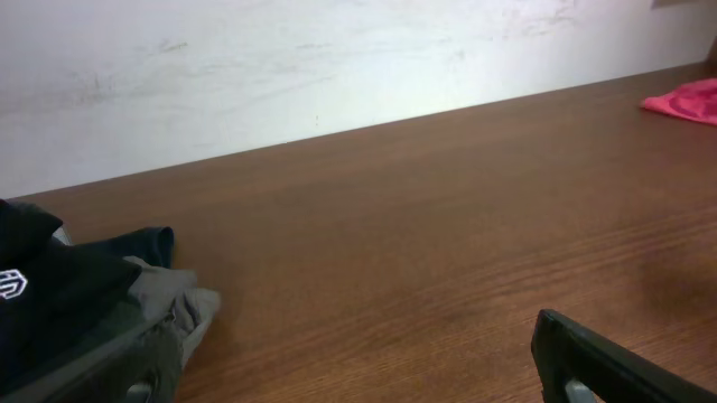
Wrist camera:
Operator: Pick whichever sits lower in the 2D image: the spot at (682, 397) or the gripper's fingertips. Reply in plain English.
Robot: The spot at (682, 397) is lower in the 2D image.
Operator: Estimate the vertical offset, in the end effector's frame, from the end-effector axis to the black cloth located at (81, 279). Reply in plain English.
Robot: For the arm to point straight at the black cloth located at (81, 279), its up/down shift in the gripper's frame is 2.8 inches down.
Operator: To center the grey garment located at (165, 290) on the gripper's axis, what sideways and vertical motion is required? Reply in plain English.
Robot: The alignment correction needed for the grey garment located at (165, 290) in the gripper's frame is 6.1 inches left and 4.7 inches down.
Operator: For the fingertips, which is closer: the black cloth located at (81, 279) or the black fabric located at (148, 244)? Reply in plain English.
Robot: Nearer: the black cloth
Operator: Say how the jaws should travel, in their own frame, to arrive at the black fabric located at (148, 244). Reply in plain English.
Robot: You'd move 8.5 inches left, 5.1 inches down and 9.5 inches forward.
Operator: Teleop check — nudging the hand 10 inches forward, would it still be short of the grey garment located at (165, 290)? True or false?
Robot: False
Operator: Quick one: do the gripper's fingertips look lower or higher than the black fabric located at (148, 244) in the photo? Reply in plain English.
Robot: In the photo, the gripper's fingertips appear lower than the black fabric located at (148, 244).
